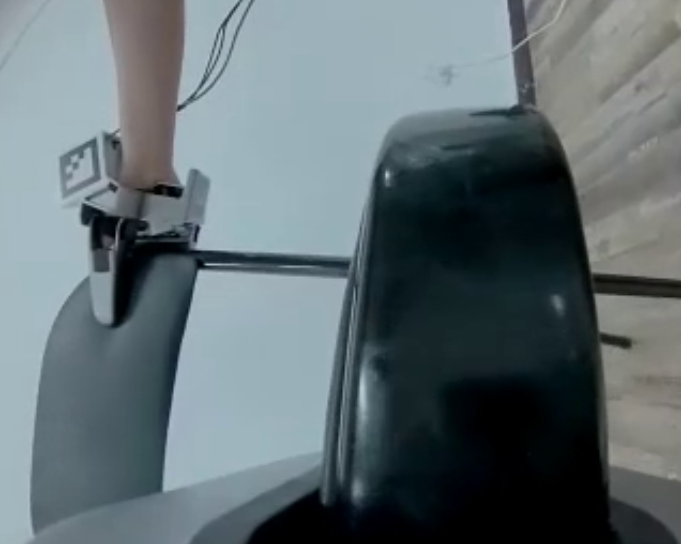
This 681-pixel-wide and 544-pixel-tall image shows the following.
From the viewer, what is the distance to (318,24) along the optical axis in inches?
39.53

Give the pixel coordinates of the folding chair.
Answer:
(472, 307)

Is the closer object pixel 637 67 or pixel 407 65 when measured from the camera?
pixel 637 67

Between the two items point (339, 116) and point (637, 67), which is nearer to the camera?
point (637, 67)

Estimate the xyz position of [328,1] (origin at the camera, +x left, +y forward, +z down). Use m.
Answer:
(0.097, 1.030, -0.992)

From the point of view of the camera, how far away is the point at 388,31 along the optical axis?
3.240ft

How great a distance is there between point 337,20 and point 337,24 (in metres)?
0.02

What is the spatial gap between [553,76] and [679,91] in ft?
1.71

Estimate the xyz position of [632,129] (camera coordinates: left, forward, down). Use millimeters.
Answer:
(-603, 484, -329)

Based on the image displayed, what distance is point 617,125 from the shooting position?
0.53m

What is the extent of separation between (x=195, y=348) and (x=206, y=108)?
2.305 ft

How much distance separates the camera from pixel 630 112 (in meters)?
0.49

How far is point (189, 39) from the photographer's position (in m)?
1.01

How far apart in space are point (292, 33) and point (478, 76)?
64.9cm

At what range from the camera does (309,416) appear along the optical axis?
2.440 feet

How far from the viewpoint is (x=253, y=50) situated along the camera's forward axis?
39.29 inches

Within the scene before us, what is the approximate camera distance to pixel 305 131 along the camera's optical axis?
0.92 meters
